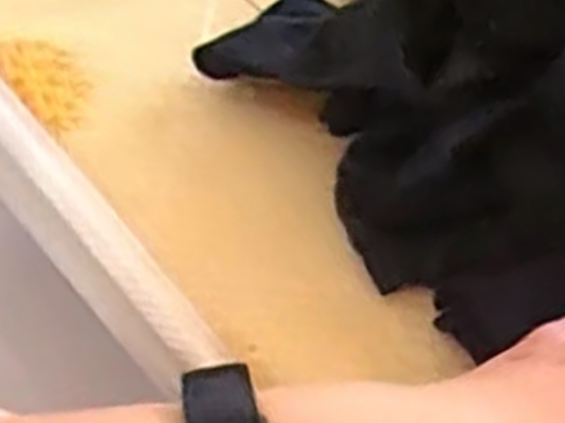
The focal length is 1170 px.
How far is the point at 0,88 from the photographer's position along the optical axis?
56.7 cm

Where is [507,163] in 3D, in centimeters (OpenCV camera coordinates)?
(9.1, -2.0, 47.0)

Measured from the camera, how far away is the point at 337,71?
1.639 feet

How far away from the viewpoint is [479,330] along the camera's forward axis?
47.9cm

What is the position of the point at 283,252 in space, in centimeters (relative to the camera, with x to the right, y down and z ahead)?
(0.0, 1.7, 50.4)

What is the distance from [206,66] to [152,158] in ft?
0.16

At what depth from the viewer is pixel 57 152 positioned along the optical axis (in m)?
0.55

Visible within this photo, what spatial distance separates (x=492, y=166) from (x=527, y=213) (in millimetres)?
24

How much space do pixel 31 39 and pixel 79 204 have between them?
9.8 centimetres

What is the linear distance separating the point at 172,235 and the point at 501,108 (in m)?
0.15

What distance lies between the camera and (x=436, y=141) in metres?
0.48

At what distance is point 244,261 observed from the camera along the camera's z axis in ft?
1.66

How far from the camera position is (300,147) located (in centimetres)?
52.8

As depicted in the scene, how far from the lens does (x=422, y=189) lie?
47.7cm

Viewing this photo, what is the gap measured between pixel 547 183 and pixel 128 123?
198 mm

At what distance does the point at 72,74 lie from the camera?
0.57m

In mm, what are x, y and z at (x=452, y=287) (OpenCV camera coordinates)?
(70, 31, 480)
